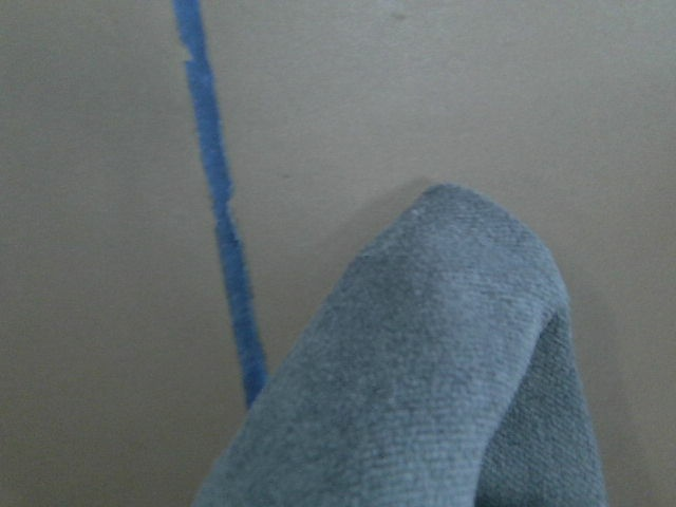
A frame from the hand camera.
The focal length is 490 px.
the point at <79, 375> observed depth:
0.171 m.
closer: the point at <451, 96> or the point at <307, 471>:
The point at <307, 471>.
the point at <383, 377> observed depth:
0.130 m.
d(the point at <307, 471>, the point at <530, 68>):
0.167 m.
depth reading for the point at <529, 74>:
0.192 m.
